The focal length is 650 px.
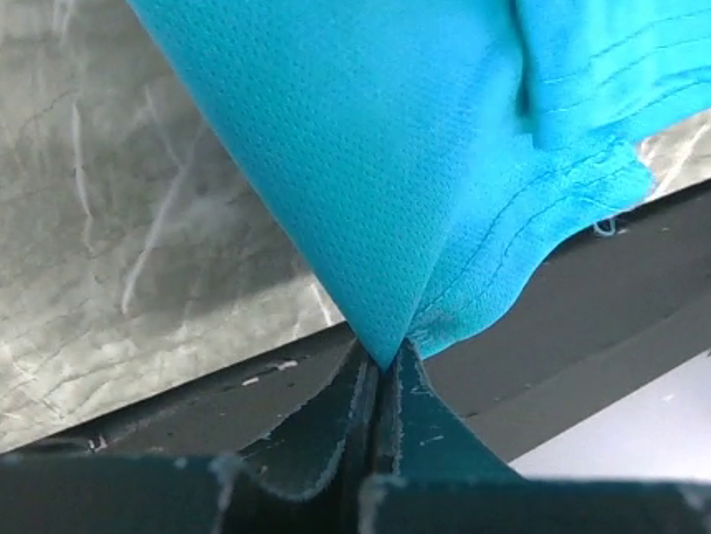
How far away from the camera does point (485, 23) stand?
0.446 ft

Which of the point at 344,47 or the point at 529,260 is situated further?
the point at 529,260

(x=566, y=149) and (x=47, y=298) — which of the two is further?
(x=566, y=149)

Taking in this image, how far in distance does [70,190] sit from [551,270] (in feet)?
0.502

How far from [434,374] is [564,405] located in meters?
0.098

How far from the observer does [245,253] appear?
15.7 cm

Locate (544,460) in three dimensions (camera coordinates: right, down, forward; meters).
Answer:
(0.095, 0.097, 0.315)

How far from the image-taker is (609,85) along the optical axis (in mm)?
153

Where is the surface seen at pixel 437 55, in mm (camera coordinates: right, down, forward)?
(17, -43, 132)

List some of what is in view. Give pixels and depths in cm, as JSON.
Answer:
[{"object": "cloth", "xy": [386, 121], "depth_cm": 12.9}]

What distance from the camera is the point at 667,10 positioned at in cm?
15.7

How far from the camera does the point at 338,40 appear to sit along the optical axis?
12.1cm

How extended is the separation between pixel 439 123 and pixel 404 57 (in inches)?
0.61

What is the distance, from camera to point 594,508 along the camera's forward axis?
31mm

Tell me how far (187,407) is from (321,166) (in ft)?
0.276

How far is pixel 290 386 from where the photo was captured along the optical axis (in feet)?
0.624

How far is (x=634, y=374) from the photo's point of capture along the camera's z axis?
304 millimetres
